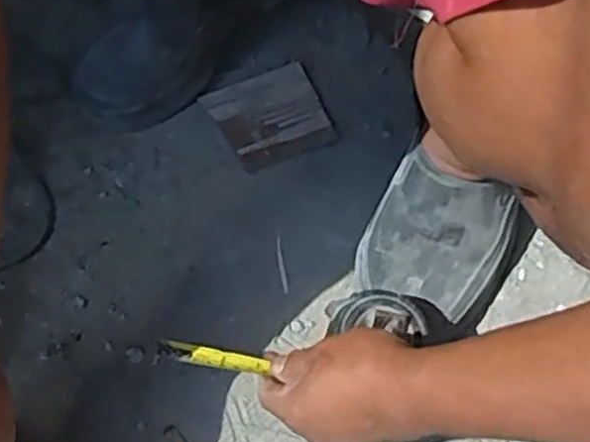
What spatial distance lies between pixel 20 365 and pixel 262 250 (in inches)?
8.84

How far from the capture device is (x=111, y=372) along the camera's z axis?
1.925 ft

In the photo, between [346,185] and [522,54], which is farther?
[346,185]

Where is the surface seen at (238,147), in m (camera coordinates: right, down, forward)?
(-0.055, -0.066, 0.664)

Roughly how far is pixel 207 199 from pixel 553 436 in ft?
1.170

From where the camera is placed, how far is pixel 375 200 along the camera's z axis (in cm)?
65.0

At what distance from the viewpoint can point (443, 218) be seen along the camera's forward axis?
0.577 meters

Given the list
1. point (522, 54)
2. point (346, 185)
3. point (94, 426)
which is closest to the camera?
point (522, 54)

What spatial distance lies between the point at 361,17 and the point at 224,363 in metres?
0.361

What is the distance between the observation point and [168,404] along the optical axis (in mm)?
581

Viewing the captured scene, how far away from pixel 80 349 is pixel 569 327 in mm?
381

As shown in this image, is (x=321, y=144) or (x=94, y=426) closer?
(x=94, y=426)

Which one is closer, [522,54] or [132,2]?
[522,54]

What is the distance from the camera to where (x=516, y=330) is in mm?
396

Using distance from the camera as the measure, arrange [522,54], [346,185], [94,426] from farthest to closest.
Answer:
[346,185], [94,426], [522,54]

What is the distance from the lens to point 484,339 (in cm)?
40.4

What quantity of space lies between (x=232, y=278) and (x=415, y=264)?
150mm

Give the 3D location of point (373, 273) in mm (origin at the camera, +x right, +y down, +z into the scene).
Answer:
(57, 41, 597)

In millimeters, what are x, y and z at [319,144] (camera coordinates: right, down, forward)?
(18, -69, 669)

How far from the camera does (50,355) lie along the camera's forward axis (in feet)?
1.935

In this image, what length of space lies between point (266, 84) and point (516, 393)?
40.5 centimetres

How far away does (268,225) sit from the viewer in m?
0.641

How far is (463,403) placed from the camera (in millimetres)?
400
